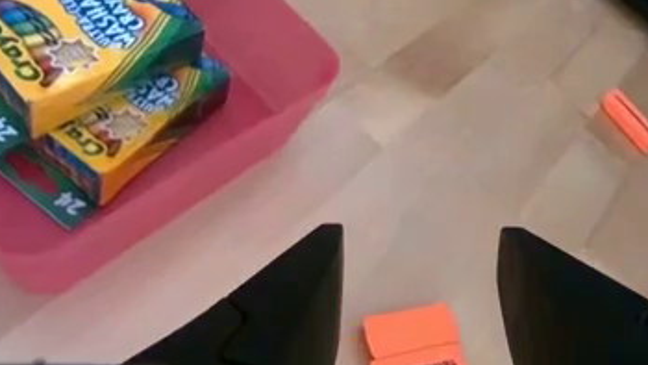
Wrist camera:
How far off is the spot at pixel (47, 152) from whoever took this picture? 293mm
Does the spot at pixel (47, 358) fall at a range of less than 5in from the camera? no
